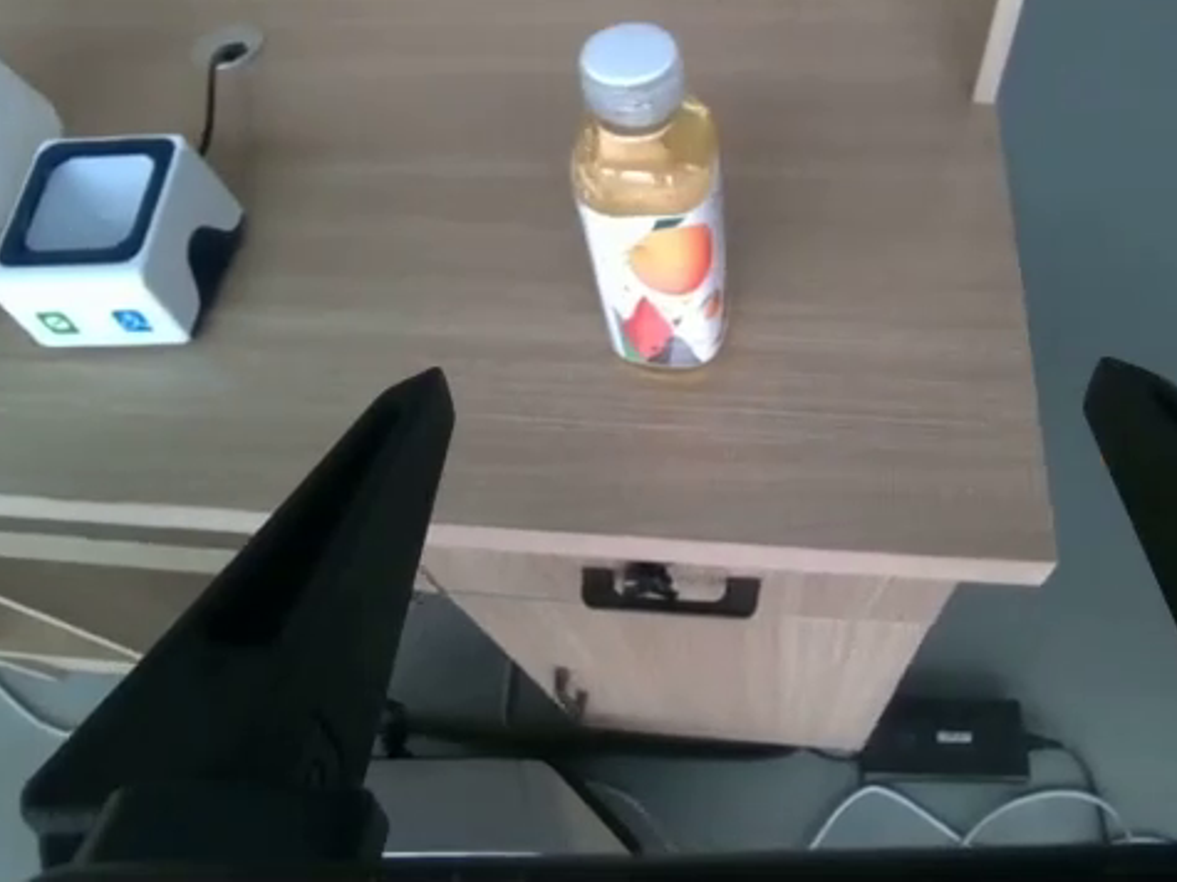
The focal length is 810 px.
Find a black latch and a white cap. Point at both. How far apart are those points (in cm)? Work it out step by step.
Black latch: at (633, 585), depth ≈ 47.5 cm
White cap: at (633, 75), depth ≈ 30.7 cm
Gap across the image ≈ 22.5 cm
Depth gap = 47.5 - 30.7 = 16.8 cm
Straight-line distance = sqrt(gap across the image^2 + depth gap^2) = sqrt(22.5^2 + 16.8^2) = 28.1 cm
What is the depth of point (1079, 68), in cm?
163.2
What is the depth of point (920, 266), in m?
0.49
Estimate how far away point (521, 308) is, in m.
0.49
